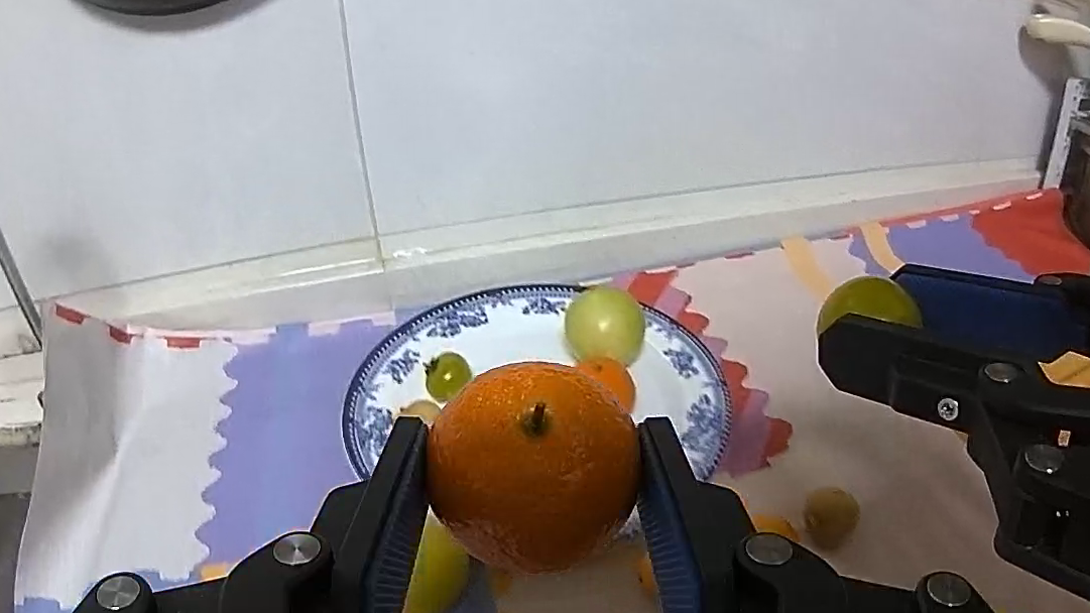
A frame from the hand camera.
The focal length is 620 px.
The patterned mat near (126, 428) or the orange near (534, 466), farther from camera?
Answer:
Looking at the patterned mat near (126, 428) and the orange near (534, 466), the one further back is the patterned mat.
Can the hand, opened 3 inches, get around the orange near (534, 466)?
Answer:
Yes.
